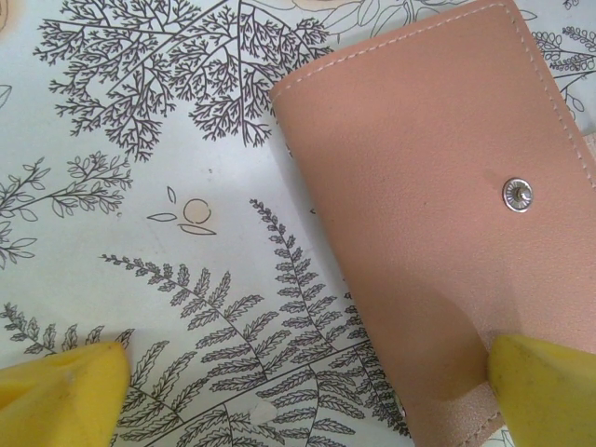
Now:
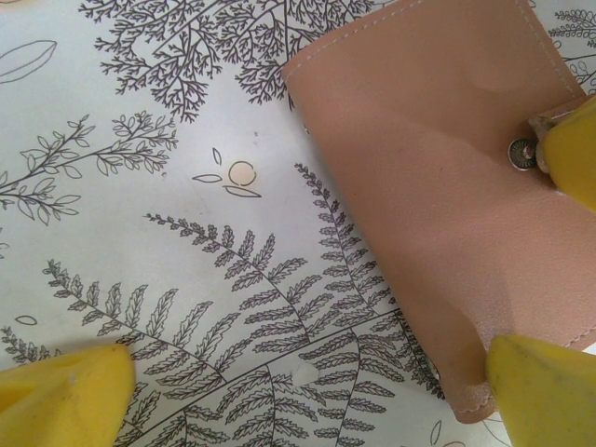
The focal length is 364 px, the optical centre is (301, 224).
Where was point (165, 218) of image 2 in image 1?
[120, 258]
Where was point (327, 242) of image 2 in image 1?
[283, 278]
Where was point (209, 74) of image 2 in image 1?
[162, 112]
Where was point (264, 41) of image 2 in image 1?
[218, 77]
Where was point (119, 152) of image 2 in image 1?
[74, 193]
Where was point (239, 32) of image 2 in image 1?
[193, 68]
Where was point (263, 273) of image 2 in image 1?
[219, 311]
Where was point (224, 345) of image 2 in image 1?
[181, 385]
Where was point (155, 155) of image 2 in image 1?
[109, 195]
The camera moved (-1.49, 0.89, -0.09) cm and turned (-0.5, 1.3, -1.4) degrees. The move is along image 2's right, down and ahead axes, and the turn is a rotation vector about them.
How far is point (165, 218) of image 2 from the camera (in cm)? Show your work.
Match in image 1: (120, 258)
Lens distortion: small
Corrected for the turn = (120, 258) rotated by (0.5, -1.3, 1.4) degrees = (109, 251)
Shift in x = 109 - 165 = -56 px
Pixels from centre = 109 - 301 = -192 px
Depth = (focal length * move right - pixels from centre * move ahead) / shift = (364 * (-1.49) - (-192) * (-0.09)) / (-56) = (-542.36 - 17.28) / (-56) = -559.64 / (-56) = 10.0 cm
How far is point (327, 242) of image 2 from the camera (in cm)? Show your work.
Match in image 1: (283, 278)
Lens distortion: small
Corrected for the turn = (283, 278) rotated by (0.5, -1.3, 1.4) degrees = (273, 274)
Shift in x = 273 - 327 = -54 px
Pixels from centre = 273 - 301 = -28 px
Depth = (focal length * move right - pixels from centre * move ahead) / shift = (364 * (-1.49) - (-28) * (-0.09)) / (-54) = (-542.36 - 2.52) / (-54) = -544.88 / (-54) = 10.1 cm
